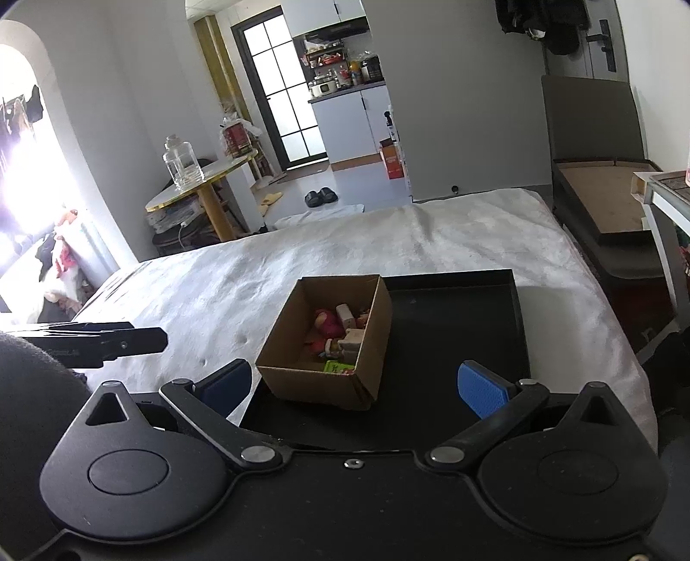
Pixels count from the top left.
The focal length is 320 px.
So how far away from us is the surface at 431,171 in this picture?
Approximately 63.7in.
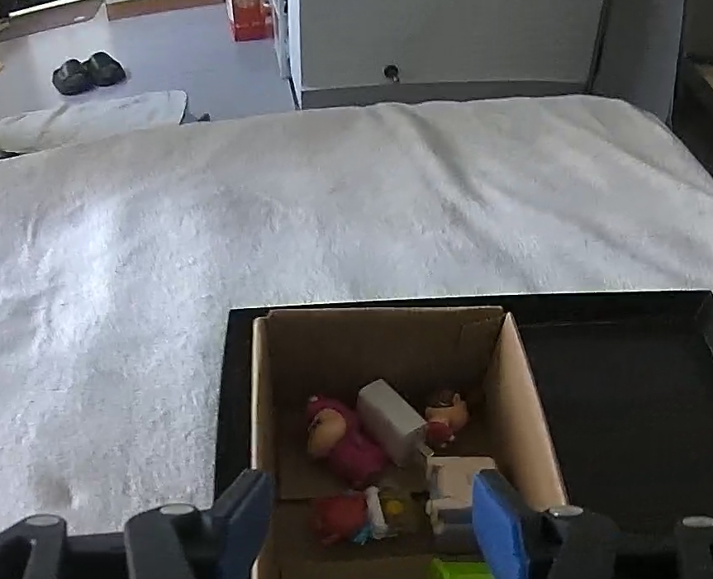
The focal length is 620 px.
So how far away from us is the surface at 39,295 in this picture?
Approximately 19.3in.
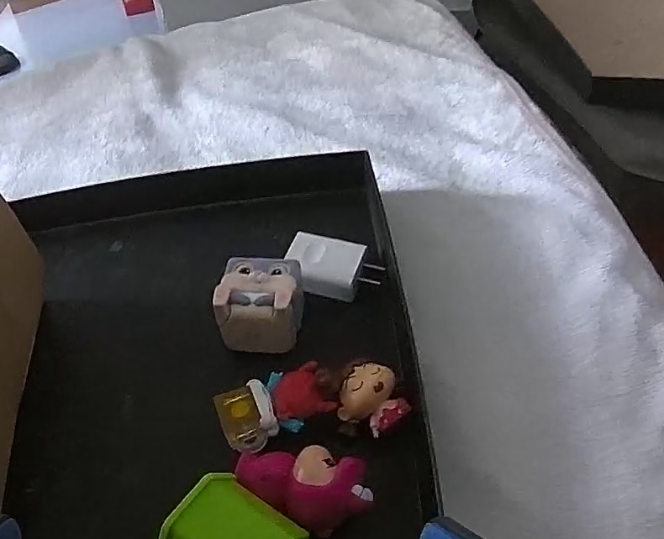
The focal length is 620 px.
So how far away from us is the surface at 2,91 in this picture?
Approximately 26.0in.
